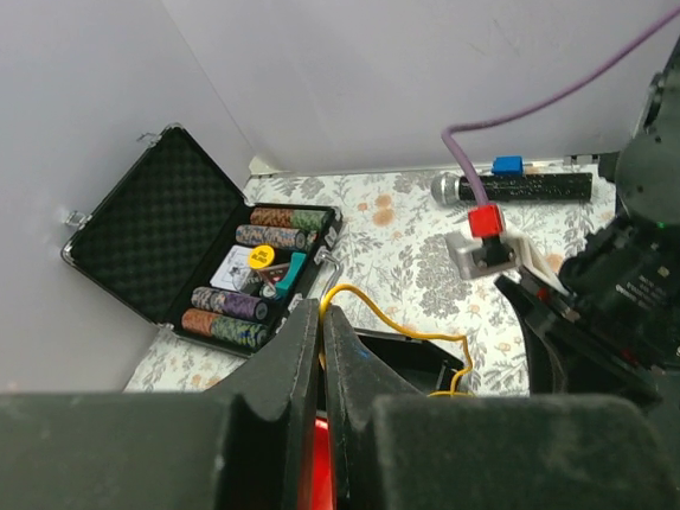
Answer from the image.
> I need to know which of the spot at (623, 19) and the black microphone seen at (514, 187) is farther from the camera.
The black microphone seen at (514, 187)
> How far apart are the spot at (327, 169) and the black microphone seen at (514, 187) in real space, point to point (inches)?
16.7 in
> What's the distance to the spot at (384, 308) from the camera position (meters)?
0.687 m
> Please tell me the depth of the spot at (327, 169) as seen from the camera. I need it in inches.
39.4 in
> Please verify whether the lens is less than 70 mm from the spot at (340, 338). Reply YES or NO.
NO
